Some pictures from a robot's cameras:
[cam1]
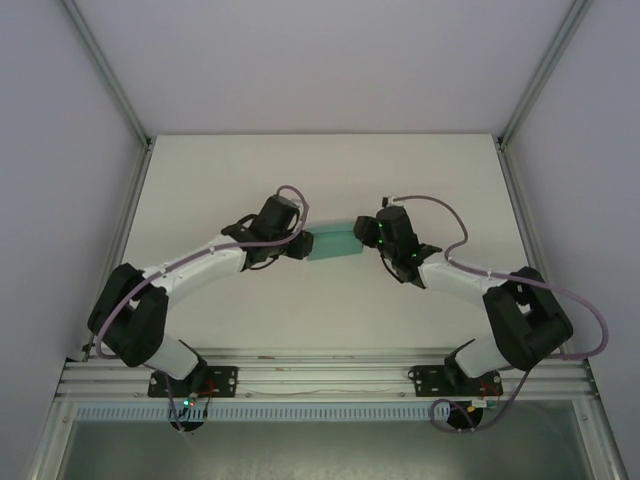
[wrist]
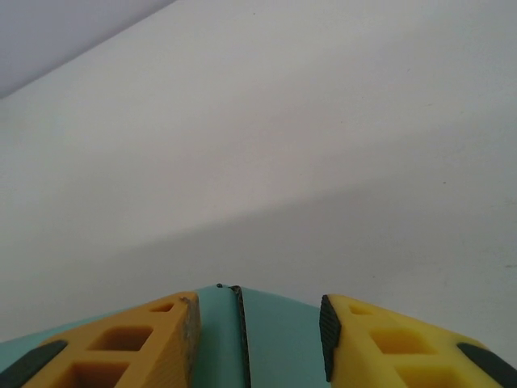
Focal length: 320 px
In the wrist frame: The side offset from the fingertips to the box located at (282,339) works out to 1.2 centimeters right.
